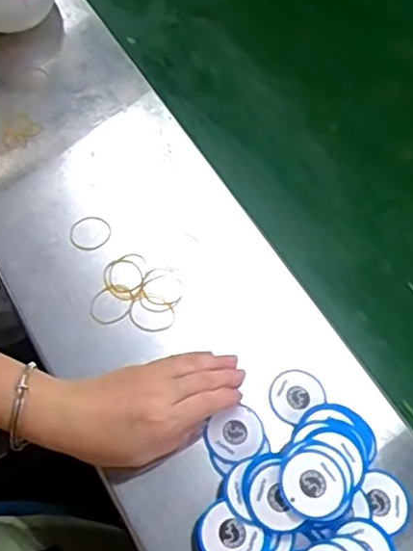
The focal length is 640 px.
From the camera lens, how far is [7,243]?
0.582 meters

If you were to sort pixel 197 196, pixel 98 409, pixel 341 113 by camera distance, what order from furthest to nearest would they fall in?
1. pixel 341 113
2. pixel 197 196
3. pixel 98 409

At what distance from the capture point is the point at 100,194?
0.605m

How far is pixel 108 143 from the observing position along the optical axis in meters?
0.641

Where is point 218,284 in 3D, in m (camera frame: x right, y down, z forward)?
(0.010, 0.008, 0.580)

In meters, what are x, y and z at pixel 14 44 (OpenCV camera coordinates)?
(-0.213, -0.256, 0.689)

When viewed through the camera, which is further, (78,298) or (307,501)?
(78,298)

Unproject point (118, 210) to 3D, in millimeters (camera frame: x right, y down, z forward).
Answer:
(-83, -62, 602)

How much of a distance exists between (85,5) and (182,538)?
1.854 feet

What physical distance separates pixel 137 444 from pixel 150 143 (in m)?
0.310

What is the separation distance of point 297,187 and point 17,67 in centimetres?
33.4

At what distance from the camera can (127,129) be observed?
65.0 centimetres

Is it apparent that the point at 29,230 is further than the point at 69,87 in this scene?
No

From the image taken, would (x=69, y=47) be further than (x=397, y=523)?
Yes

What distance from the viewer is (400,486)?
514 mm

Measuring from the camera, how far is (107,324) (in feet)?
1.805

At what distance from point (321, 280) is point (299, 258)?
0.031 meters

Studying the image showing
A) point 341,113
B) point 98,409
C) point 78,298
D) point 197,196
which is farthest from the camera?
point 341,113

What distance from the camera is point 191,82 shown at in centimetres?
71.0

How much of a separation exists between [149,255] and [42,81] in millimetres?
249

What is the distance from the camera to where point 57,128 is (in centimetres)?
64.3

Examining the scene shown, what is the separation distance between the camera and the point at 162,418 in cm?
47.3

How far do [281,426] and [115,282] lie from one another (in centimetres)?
18.7
